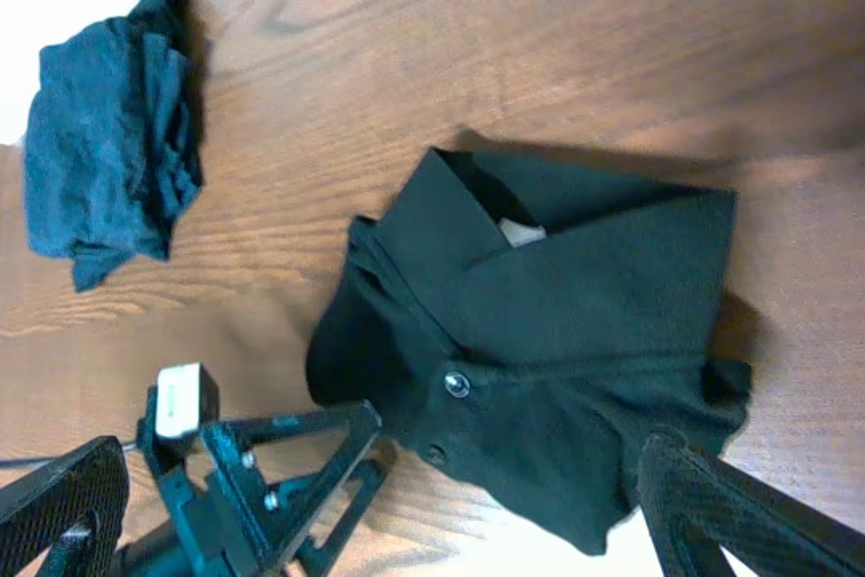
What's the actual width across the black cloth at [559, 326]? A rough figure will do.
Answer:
9 inches
